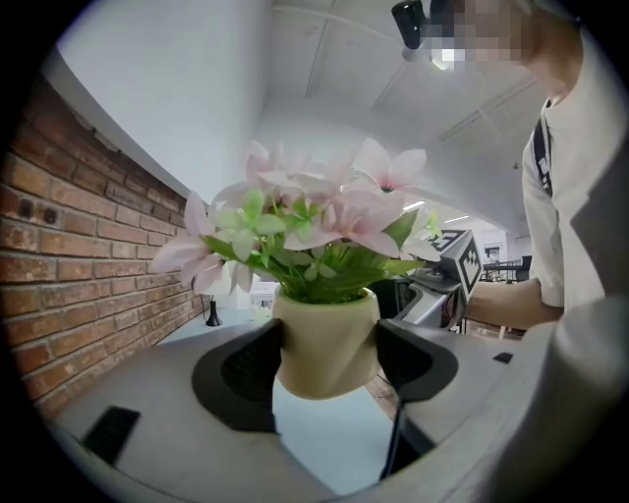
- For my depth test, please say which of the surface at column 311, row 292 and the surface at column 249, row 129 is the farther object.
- the surface at column 249, row 129
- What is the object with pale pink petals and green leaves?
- An artificial-looking flower arrangement.
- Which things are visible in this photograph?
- A potted flower arrangement, gripper jaws, a brick wall, a person and a black-and-white patterned marker.
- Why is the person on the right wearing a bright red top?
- The person's top is white, not red.
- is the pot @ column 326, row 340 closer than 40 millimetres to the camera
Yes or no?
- no
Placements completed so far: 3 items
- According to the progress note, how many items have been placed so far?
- 3 items.
